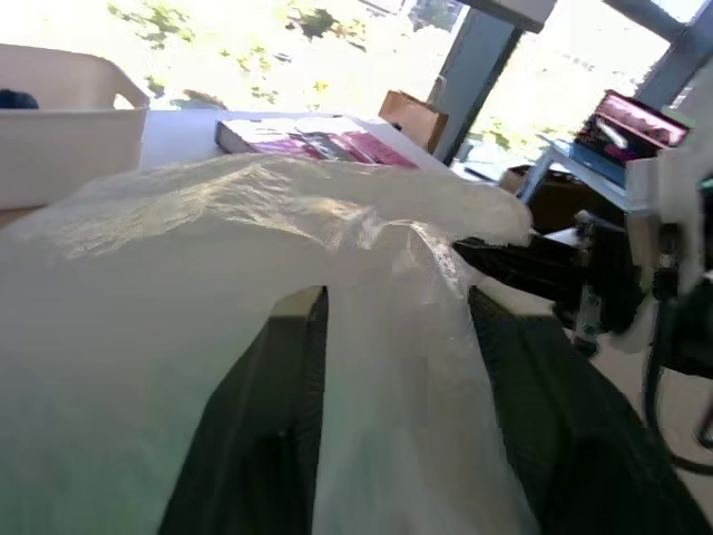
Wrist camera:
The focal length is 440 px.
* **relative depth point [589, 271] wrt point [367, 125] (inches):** -23.7
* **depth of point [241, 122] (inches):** 22.8
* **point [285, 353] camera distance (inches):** 2.8
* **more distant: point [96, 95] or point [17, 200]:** point [96, 95]
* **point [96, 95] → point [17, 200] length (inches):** 4.9
